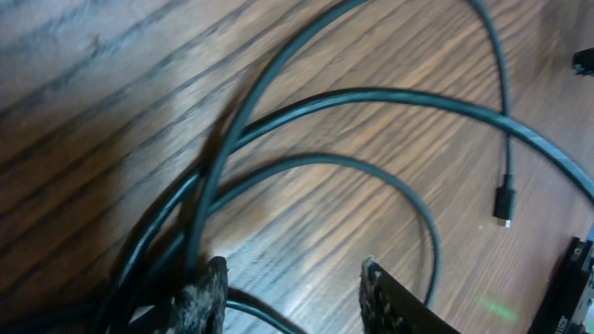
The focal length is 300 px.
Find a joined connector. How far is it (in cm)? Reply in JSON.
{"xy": [504, 209], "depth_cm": 22.6}
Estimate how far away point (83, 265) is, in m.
0.079
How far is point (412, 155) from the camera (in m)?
0.158
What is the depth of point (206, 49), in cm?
8.9
